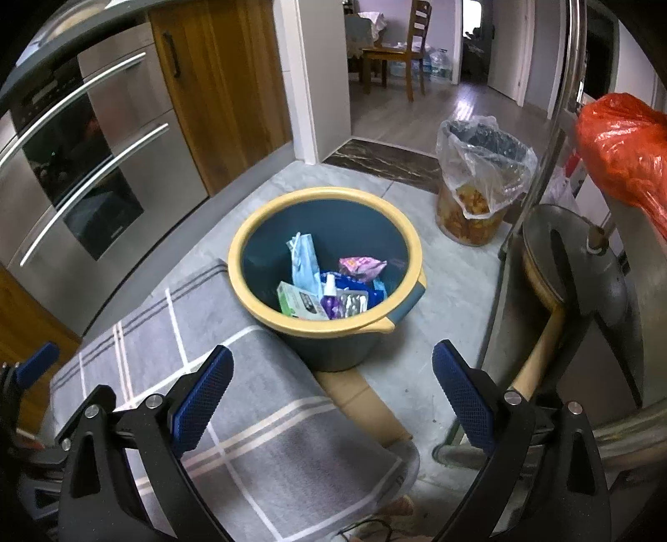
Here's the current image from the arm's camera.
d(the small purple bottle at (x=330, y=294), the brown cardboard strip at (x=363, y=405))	22.2 centimetres
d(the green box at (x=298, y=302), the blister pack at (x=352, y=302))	9.3 centimetres
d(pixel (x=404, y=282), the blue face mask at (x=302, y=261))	21.2 centimetres
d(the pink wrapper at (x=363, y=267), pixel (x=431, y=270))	28.4 centimetres
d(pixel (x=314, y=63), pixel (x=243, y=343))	89.1 centimetres
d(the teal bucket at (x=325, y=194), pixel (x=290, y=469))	39.0 centimetres
